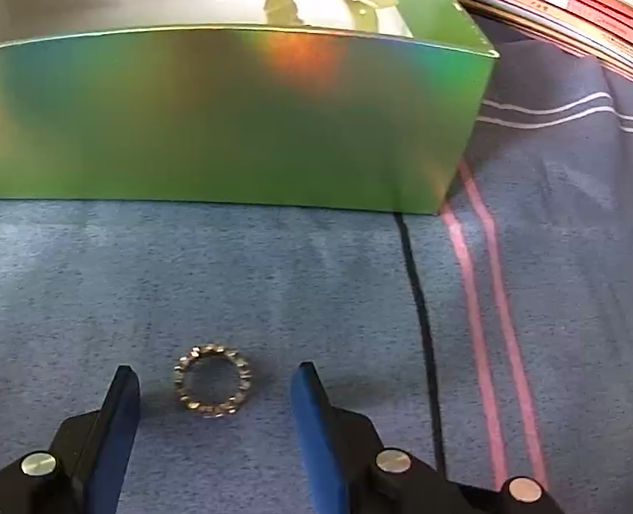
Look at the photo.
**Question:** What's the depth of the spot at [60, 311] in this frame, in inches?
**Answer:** Close to 5.2 in.

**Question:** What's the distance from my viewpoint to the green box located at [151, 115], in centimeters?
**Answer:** That's 13.0 cm.

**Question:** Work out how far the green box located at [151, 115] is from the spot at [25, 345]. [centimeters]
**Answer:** Looks like 8.6 cm.

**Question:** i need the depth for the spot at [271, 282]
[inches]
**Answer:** It's 5.9 in away.

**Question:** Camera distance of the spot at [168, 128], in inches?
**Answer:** It's roughly 5.3 in from the lens.

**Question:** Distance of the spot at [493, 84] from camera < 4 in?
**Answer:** No

